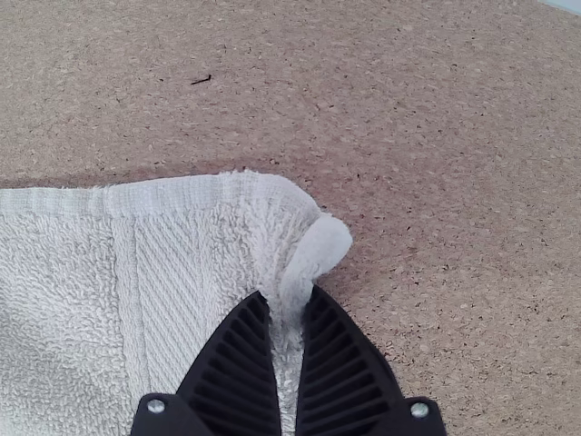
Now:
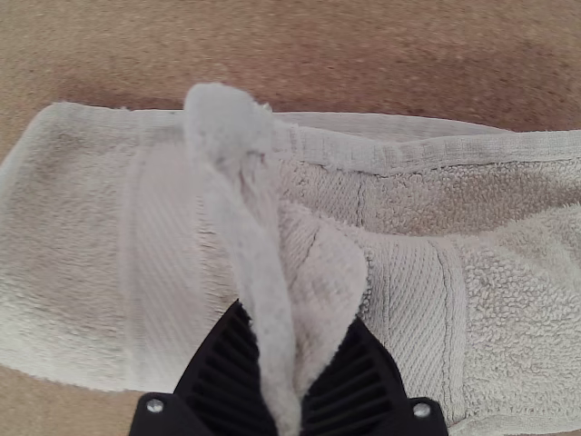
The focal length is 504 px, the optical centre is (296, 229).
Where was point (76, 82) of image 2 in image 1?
out of view
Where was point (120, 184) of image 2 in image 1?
out of view
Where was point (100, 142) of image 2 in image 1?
out of view
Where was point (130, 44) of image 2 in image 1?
out of view
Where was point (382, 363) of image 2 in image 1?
on the gripper
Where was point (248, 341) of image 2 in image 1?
moved
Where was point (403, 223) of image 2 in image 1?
out of view
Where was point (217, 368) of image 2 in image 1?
on the gripper
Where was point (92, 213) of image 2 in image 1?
out of view
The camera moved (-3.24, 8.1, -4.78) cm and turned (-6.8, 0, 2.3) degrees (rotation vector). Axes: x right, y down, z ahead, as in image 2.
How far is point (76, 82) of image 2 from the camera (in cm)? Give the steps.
Match in image 1: out of view, so can't triangulate
Depth by eye ≈ 17.8 cm
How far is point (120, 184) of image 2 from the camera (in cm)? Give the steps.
Match in image 1: out of view, so can't triangulate
Depth by eye ≈ 16.7 cm
